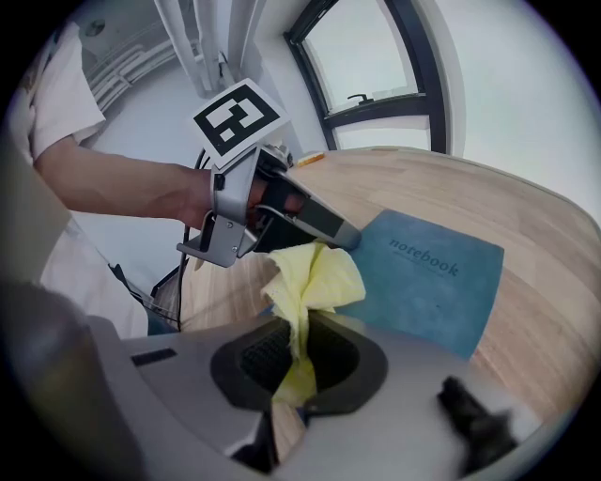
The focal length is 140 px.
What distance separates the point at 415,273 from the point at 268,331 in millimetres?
122

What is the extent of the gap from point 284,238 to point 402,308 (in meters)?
0.137

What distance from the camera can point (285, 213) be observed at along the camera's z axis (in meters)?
0.118

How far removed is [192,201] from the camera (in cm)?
10.4

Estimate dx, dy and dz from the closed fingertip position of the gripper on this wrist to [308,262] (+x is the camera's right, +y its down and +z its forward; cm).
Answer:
(1.1, -3.5, 0.6)

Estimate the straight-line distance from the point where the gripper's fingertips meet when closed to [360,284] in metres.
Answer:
0.056

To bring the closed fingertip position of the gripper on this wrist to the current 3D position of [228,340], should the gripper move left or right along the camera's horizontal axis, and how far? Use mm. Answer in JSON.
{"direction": "left", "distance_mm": 28}

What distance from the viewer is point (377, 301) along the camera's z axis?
0.338 feet

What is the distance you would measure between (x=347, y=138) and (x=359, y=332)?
1299 mm

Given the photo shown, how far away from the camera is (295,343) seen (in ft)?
0.285

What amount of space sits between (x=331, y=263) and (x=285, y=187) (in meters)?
0.072

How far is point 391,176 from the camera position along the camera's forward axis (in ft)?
0.853

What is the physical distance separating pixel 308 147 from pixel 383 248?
1.242 metres

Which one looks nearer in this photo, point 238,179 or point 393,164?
point 238,179

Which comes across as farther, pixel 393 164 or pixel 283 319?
pixel 393 164

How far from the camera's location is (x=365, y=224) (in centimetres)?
18.4

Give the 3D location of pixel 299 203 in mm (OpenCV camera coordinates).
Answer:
(-4, -31, 116)

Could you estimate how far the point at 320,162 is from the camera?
1.820 ft

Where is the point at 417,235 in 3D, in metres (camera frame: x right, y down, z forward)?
(0.120, -0.005, 0.126)

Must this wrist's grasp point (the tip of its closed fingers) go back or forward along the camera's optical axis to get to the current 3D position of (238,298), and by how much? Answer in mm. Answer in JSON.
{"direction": "forward", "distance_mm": 66}

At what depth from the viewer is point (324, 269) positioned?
110mm

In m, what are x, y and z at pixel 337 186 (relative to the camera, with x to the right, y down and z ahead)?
(0.078, -0.122, 0.307)

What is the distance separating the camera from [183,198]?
0.335 feet

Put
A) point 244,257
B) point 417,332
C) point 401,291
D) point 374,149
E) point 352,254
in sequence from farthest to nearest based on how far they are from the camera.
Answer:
point 374,149 → point 244,257 → point 352,254 → point 401,291 → point 417,332

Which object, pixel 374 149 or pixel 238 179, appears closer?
pixel 238 179

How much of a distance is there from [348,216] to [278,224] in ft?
0.371

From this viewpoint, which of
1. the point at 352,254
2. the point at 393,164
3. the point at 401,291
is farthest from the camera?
the point at 393,164
